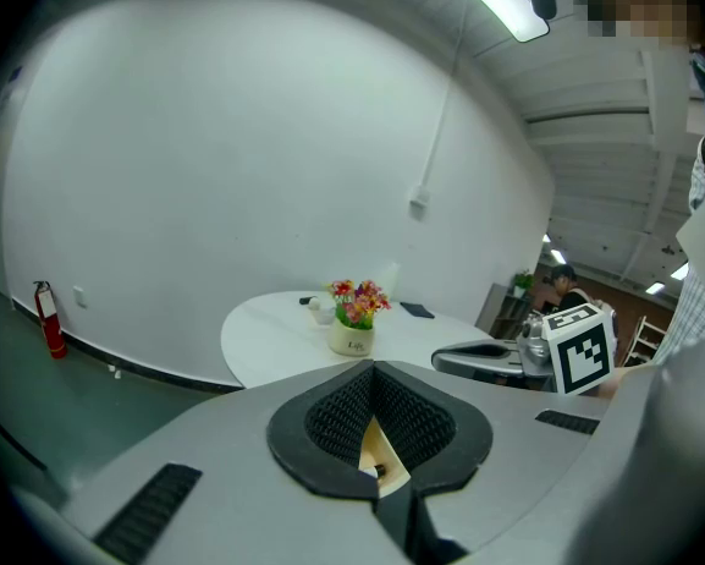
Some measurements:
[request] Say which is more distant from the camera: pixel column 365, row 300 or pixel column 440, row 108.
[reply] pixel column 440, row 108
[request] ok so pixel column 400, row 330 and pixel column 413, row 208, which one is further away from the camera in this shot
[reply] pixel column 413, row 208
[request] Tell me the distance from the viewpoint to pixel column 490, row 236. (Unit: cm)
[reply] ~113.5 centimeters
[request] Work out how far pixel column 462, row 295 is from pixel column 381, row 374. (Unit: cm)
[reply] ~136.3 centimeters
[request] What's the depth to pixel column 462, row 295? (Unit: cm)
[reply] ~121.3 centimeters
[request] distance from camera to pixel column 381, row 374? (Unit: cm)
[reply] ~9.7 centimeters
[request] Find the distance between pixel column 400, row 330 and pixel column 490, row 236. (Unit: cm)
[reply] ~108.0 centimeters
